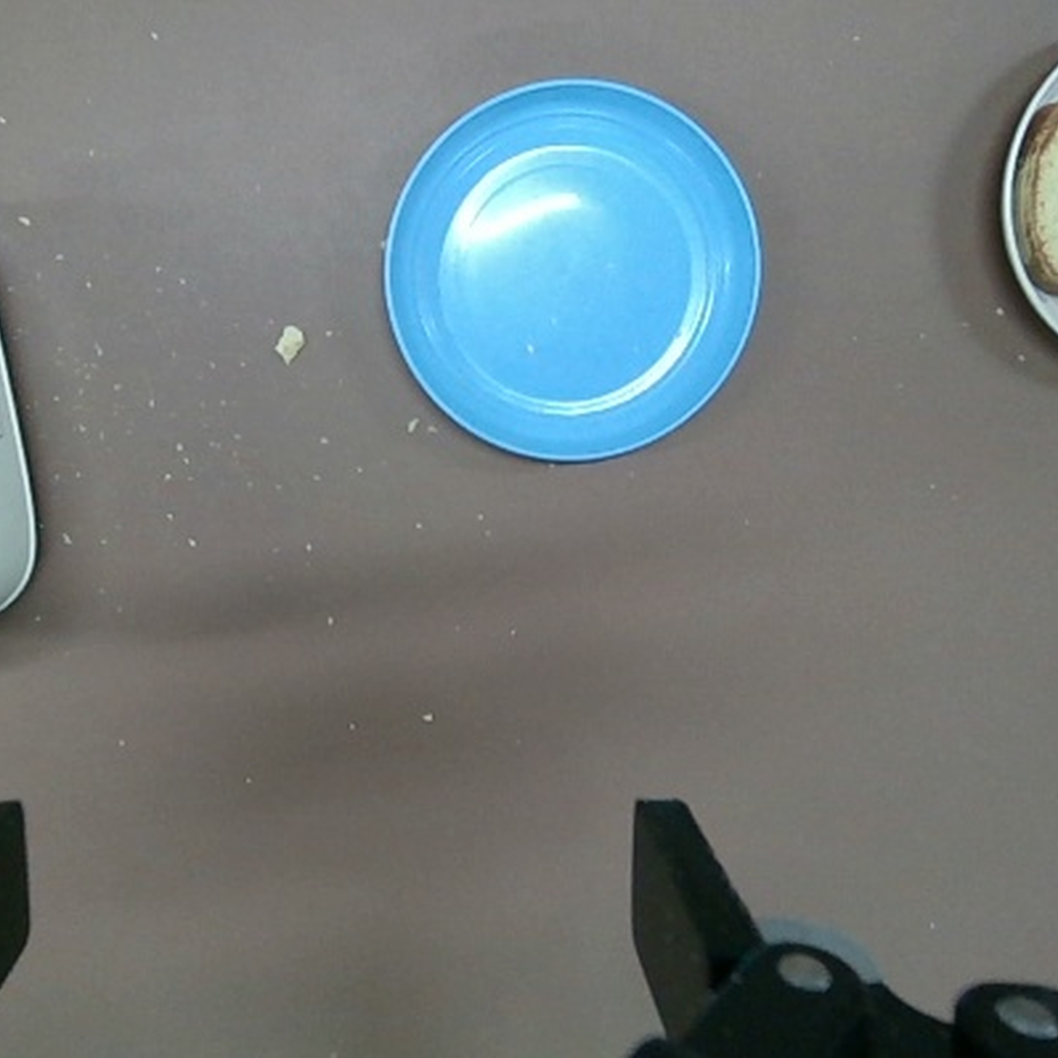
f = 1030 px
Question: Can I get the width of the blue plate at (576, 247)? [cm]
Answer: That'd be about 19.9 cm.

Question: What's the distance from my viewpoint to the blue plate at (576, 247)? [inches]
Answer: It's roughly 21.8 in from the lens.

